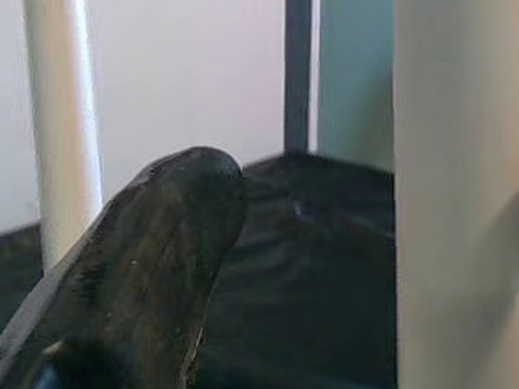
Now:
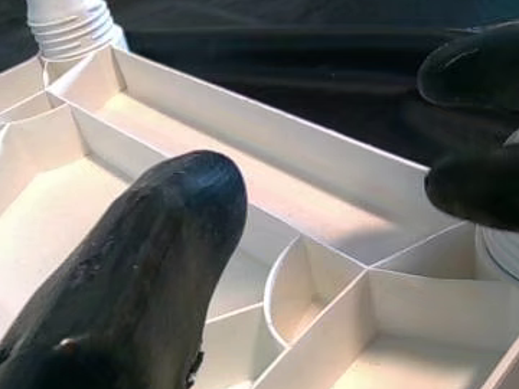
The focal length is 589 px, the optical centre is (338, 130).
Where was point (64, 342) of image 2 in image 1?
on the gripper
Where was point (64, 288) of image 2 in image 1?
on the gripper
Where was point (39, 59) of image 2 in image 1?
out of view
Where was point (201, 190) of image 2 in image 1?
on the gripper
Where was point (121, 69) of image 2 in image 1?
out of view
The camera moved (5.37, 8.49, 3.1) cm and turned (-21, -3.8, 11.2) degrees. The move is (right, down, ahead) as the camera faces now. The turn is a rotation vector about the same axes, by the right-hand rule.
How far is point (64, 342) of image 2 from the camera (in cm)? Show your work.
Same point in image 1: it moves with the camera, so can't triangulate
Depth by eye ≈ 5.7 cm
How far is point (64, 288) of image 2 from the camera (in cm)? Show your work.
Same point in image 1: it moves with the camera, so can't triangulate
Depth by eye ≈ 6.2 cm
